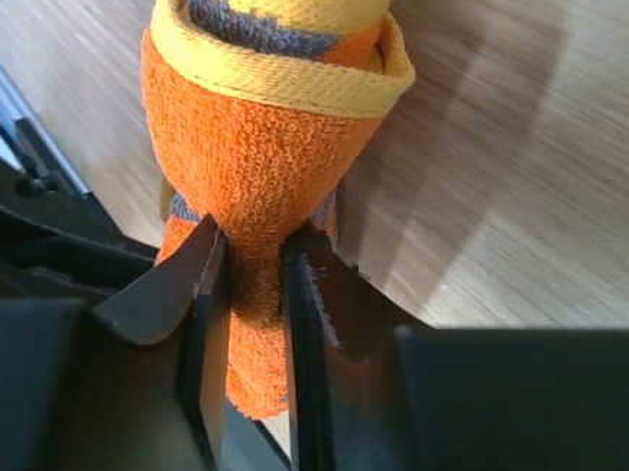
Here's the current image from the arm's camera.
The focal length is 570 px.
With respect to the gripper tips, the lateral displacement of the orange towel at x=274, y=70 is 4 millimeters right.
